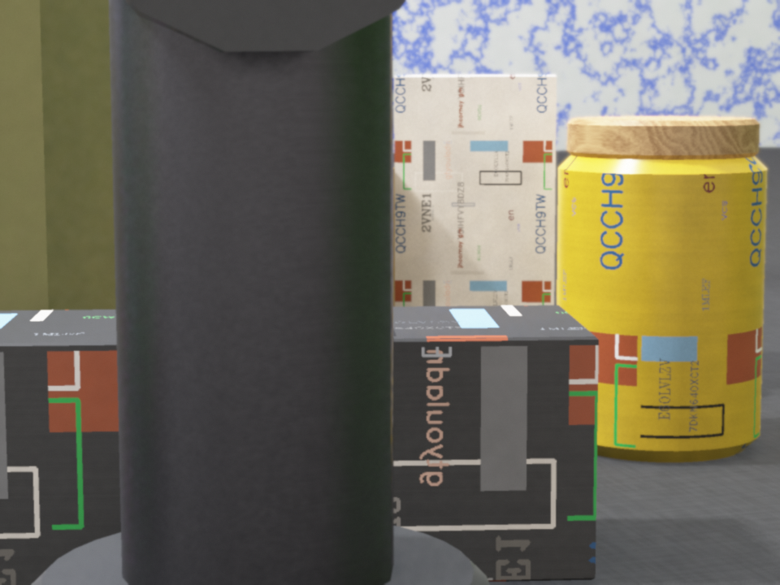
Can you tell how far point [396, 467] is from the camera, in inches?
19.3 in
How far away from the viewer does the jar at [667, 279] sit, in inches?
25.0 in
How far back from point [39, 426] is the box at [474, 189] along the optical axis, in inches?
11.4 in
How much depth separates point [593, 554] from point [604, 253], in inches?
5.8 in
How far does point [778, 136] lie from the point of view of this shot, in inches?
140.2 in
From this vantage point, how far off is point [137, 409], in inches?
14.4 in
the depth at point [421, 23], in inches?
129.6 in
